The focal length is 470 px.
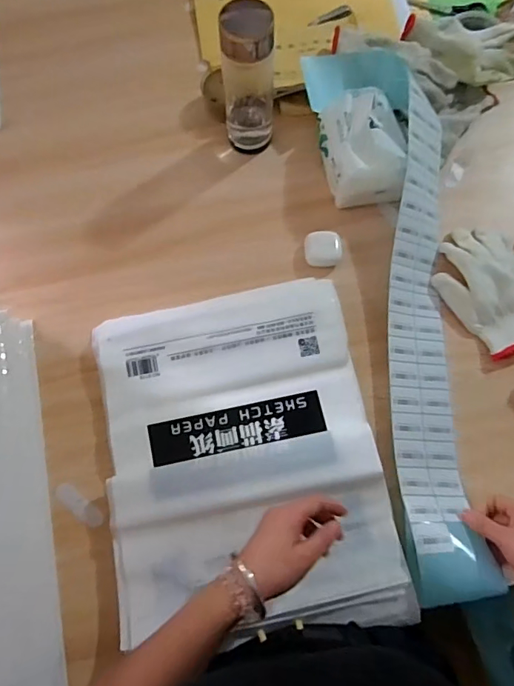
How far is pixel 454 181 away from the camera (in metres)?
0.688

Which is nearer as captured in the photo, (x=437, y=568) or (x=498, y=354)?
(x=437, y=568)

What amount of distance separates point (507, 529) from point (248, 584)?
277 mm

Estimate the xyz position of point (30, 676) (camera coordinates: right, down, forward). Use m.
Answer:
(-0.218, 0.322, 0.454)

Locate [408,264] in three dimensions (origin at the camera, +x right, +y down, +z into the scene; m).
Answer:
(0.197, -0.102, 0.613)

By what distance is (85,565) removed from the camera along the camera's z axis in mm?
527

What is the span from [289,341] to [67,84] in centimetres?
53.9

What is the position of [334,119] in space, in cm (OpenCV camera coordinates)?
(10.3, -29.8, 63.0)

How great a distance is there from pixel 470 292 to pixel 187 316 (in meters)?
0.363

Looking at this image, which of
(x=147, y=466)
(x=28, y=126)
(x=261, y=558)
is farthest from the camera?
(x=28, y=126)

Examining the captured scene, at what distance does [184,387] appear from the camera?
569 millimetres

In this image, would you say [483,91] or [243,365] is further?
[483,91]

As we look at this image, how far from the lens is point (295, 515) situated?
424 mm

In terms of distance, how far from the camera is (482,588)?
469 millimetres

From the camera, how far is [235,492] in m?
0.515

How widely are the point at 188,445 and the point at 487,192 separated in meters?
0.574

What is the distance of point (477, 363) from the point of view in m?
0.600

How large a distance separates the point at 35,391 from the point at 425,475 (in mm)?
480

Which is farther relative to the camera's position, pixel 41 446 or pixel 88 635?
pixel 41 446

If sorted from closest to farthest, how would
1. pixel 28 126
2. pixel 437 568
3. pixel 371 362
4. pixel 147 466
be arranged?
pixel 437 568, pixel 147 466, pixel 371 362, pixel 28 126

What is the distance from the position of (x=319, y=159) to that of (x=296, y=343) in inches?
11.39

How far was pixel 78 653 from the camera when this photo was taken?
500 millimetres

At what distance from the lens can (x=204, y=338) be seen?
58.7 centimetres
